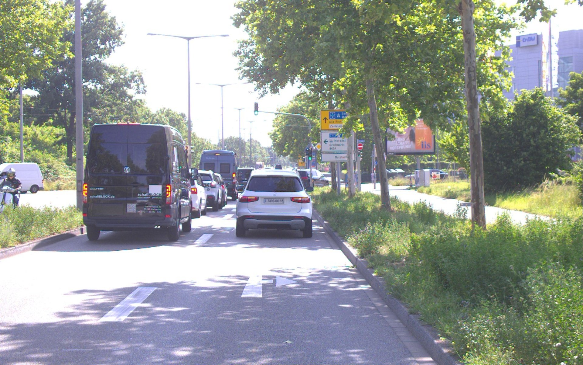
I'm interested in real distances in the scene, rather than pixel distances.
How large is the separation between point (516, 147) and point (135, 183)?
3062cm

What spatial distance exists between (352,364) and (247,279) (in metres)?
6.61

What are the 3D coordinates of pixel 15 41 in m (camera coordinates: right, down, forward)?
(-12.47, -6.20, 47.39)

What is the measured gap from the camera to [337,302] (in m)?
12.5

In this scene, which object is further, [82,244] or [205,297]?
[82,244]

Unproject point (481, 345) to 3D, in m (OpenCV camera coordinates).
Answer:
(1.43, 1.23, 7.72)

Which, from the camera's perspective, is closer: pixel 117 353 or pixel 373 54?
pixel 117 353

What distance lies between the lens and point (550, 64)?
7731 centimetres

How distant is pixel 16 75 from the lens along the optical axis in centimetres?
5353

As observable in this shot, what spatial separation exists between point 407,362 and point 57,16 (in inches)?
1723

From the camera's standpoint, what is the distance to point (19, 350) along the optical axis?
908 cm

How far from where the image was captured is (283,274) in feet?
52.0

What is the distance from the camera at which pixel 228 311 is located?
11664 millimetres

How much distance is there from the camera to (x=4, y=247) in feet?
59.6

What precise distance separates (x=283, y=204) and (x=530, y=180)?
27.7 meters

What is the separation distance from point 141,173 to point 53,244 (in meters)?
2.33

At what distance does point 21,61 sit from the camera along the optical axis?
47.6m

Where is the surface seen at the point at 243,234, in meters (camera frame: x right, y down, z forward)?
(-1.15, 1.37, 25.72)

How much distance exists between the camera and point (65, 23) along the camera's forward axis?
170 feet

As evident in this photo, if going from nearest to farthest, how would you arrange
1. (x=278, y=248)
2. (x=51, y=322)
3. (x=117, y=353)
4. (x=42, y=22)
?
(x=117, y=353) < (x=51, y=322) < (x=278, y=248) < (x=42, y=22)

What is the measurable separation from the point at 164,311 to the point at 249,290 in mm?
2275

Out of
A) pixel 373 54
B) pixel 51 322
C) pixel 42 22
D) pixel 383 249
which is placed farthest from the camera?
pixel 42 22

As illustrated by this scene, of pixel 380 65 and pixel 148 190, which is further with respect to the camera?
pixel 380 65
